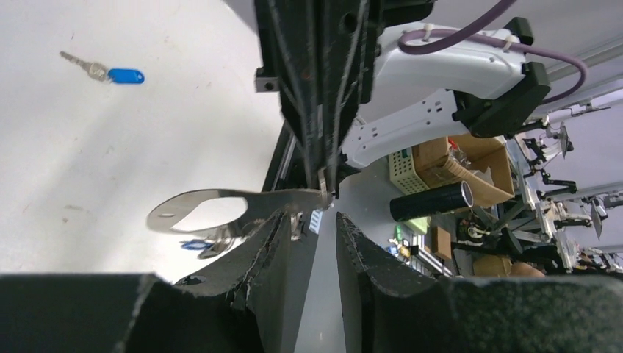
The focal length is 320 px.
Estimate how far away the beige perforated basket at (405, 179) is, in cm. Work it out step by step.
Physical size: about 7.8 cm
Opposite edges: (390, 180), (414, 169)
Size in the image = sqrt((414 - 390)^2 + (180 - 169)^2) = 26 px
Depth = focal length * physical size / size in the image = 320 * 7.8 / 26 = 96.0 cm
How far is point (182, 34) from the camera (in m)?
0.55
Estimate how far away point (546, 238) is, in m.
3.15
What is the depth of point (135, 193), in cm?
42.3
